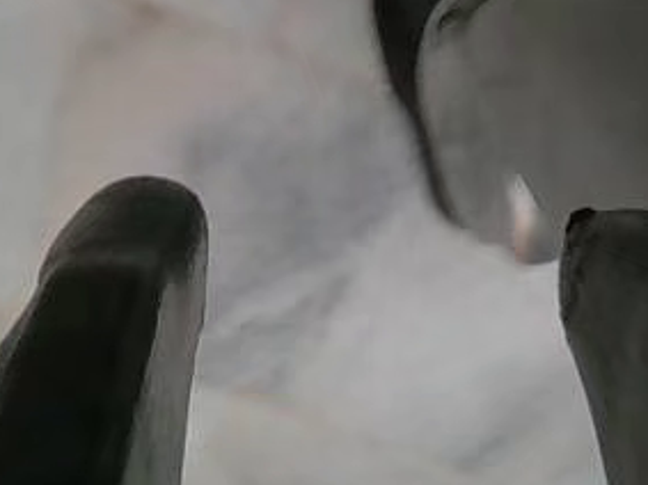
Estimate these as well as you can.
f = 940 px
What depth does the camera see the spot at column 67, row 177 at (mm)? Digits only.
639
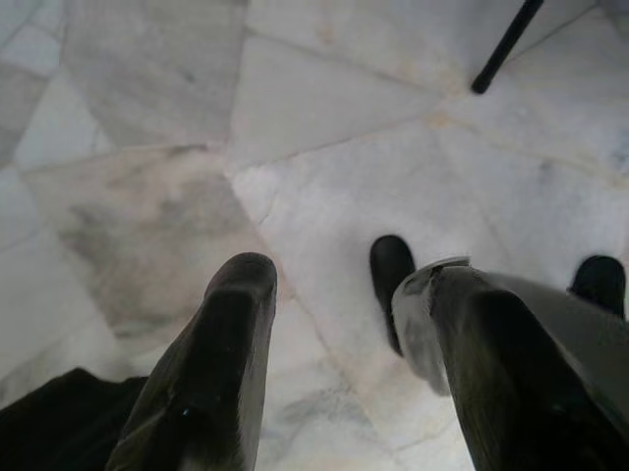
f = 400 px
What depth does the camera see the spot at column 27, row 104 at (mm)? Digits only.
689
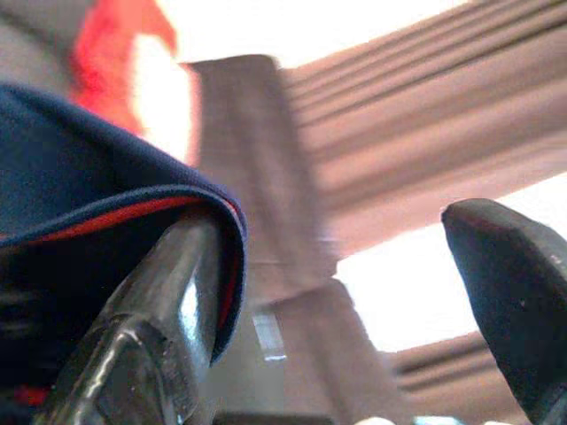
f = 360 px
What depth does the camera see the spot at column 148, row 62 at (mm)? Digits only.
837
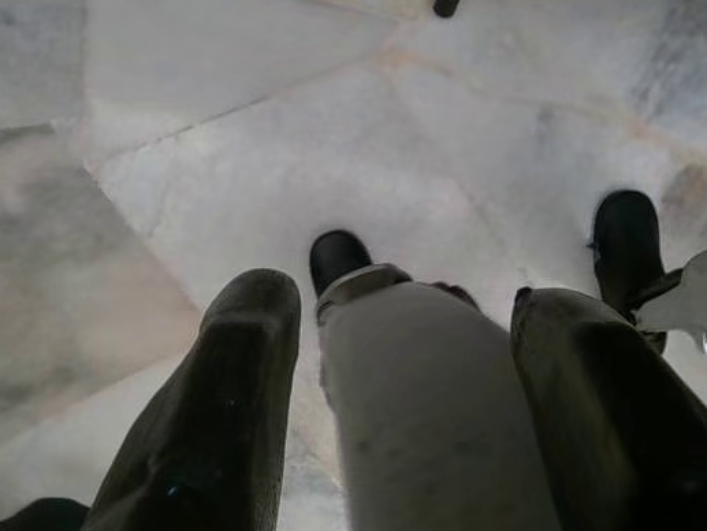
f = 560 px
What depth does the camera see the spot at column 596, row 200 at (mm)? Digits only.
628
